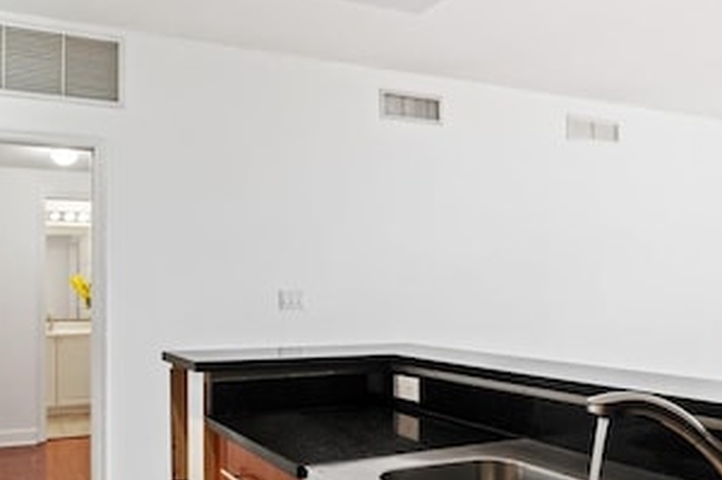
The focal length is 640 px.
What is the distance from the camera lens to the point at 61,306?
6280 millimetres

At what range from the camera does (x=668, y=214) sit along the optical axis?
623cm

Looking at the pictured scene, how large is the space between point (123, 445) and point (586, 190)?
13.6ft

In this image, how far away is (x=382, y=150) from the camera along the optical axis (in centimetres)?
454

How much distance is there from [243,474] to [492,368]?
0.74m

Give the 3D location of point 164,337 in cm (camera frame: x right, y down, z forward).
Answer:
(-113, 56, 346)

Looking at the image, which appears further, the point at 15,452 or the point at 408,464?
the point at 15,452

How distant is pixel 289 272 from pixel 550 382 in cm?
253

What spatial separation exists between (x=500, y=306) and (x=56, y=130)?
3388 mm

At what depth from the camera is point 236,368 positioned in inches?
71.2

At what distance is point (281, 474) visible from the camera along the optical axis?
4.54ft

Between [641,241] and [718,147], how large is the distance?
51.9 inches

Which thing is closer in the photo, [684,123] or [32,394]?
[32,394]

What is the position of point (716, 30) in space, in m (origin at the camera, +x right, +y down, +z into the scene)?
(1.95, -1.17, 4.48)

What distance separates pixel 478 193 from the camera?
16.5ft

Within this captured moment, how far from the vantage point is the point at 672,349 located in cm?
617

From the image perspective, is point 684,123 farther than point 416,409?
Yes

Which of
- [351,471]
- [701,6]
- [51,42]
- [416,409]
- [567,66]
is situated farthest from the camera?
[567,66]

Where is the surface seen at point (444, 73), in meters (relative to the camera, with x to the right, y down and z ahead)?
(0.50, -1.12, 4.84)

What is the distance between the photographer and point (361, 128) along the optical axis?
445cm

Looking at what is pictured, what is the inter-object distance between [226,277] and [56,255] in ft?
11.7

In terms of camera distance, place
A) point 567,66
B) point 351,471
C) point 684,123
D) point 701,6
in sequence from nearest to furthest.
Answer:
point 351,471, point 701,6, point 567,66, point 684,123

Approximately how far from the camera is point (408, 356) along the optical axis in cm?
218
